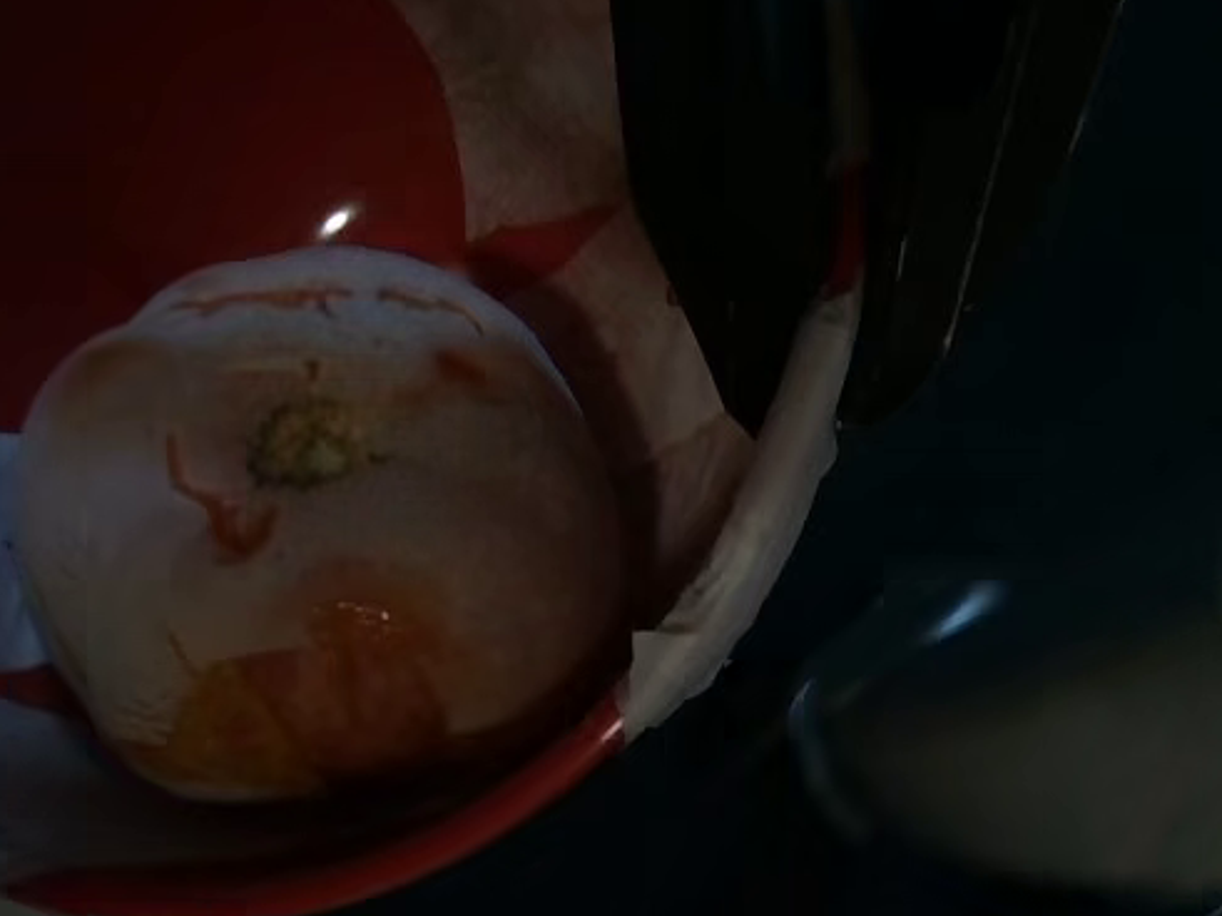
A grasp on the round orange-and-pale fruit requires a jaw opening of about 6.9 cm.
